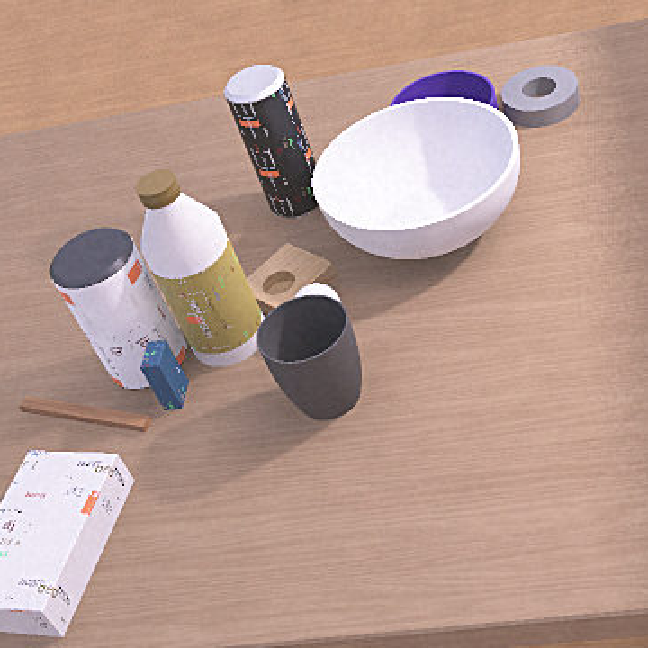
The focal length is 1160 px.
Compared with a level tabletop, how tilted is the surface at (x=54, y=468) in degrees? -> 0
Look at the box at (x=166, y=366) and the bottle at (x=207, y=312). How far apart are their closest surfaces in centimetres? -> 2.1
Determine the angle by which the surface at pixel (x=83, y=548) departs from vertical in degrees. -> 1
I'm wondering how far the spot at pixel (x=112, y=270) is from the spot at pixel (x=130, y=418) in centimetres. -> 12.3
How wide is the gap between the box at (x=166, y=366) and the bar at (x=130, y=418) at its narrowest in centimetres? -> 1.2
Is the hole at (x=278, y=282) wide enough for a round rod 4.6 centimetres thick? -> No.
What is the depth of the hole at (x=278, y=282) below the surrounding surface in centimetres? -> 1.1
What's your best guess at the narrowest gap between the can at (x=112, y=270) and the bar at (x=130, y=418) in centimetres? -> 2.4
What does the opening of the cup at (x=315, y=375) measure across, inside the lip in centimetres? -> 6.5
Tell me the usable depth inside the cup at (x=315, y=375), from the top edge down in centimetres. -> 6.7
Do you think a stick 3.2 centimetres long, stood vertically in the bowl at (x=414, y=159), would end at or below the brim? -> Yes.
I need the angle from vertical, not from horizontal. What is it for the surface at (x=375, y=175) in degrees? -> 41
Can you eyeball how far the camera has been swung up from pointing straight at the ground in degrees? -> 48
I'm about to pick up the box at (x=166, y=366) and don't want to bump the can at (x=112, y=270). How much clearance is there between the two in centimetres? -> 0.4
